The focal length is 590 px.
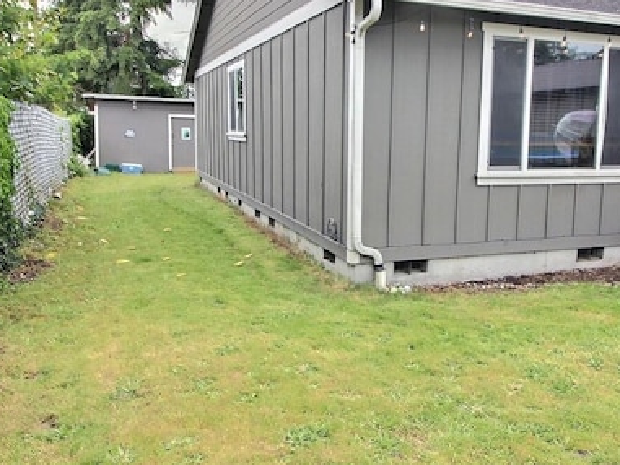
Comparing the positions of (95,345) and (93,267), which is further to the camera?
(93,267)

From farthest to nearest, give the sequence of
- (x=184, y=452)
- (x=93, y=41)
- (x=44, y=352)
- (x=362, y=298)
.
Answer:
(x=93, y=41), (x=362, y=298), (x=44, y=352), (x=184, y=452)

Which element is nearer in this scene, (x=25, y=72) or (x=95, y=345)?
(x=95, y=345)

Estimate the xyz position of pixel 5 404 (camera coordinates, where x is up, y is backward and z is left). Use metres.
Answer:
(-0.88, -3.24, 1.55)

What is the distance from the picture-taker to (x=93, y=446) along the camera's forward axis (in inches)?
110

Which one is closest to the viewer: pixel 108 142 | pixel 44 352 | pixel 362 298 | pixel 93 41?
pixel 44 352

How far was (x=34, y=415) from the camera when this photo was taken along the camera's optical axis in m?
3.12

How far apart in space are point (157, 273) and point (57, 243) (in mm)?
1997

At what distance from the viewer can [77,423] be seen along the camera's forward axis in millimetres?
3026

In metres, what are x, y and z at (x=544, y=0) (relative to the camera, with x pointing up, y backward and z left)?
(2.24, -5.42, -2.26)

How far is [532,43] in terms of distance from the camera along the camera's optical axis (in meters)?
5.39

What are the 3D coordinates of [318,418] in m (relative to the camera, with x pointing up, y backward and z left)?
(-0.93, -2.99, -0.05)

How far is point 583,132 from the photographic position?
5789 millimetres

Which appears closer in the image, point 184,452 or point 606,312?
point 184,452

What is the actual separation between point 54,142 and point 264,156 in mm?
5793

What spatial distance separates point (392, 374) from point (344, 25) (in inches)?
129

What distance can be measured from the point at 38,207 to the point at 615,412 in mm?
7841

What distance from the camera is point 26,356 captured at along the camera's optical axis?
12.7 ft

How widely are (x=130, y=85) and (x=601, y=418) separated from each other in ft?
79.9

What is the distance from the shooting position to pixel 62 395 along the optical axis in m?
3.33

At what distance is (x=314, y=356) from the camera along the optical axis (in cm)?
380

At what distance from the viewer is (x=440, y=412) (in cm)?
302

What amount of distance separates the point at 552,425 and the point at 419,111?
10.5 ft
